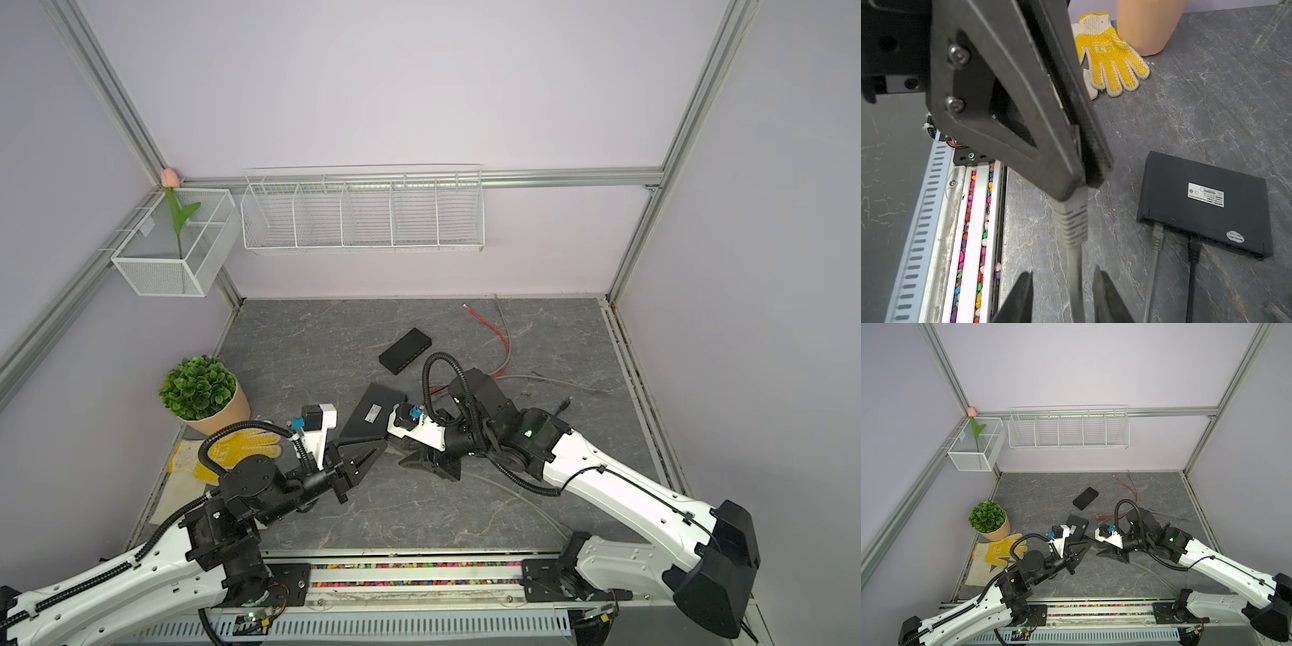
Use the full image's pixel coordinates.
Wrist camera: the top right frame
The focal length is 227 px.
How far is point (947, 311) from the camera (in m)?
0.29
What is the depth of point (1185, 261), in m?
0.30
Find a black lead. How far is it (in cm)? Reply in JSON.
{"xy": [1192, 247], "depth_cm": 29.2}
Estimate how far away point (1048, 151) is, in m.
0.07
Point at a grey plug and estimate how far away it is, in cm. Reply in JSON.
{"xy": [1071, 221], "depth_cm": 8.6}
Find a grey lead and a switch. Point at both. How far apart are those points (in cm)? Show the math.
Grey lead: pixel (1157, 237), depth ≈ 30.1 cm
Switch: pixel (1204, 202), depth ≈ 31.1 cm
Difference across the image ≈ 8.1 cm
Depth difference = 31.1 - 30.1 = 1.0 cm
Straight-line distance = sqrt(difference across the image^2 + depth difference^2) = sqrt(8.1^2 + 1.0^2) = 8.2 cm
